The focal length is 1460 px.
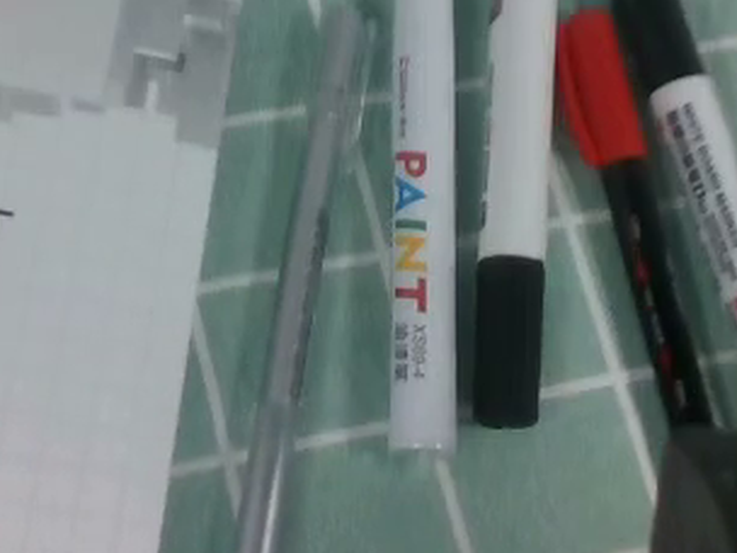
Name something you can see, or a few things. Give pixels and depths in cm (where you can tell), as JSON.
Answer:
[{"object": "white PAINT marker", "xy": [423, 173], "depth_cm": 34.0}, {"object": "slim pale-grey semi-transparent pen", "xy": [292, 309]}]

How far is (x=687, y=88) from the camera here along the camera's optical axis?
36.5 centimetres

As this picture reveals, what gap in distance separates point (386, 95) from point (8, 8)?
0.309ft

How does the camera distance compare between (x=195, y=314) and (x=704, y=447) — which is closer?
(x=704, y=447)

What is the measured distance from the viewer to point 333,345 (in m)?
0.337

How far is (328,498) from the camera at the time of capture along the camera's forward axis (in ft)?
1.067

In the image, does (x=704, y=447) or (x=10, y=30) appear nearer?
(x=704, y=447)

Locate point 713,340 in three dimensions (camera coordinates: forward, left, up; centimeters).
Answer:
(35.9, -8.1, -1.5)

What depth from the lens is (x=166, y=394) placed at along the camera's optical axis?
1.010 ft

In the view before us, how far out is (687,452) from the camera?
0.114 m

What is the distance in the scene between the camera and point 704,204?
0.358 meters

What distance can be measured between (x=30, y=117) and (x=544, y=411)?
0.441 ft

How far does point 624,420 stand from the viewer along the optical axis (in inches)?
13.68

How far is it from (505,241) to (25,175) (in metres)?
0.110

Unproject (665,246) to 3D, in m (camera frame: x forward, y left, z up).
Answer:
(0.353, -0.069, 0.007)

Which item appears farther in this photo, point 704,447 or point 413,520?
point 413,520

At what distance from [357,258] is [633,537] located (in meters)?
0.087

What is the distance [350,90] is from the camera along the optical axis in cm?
35.2
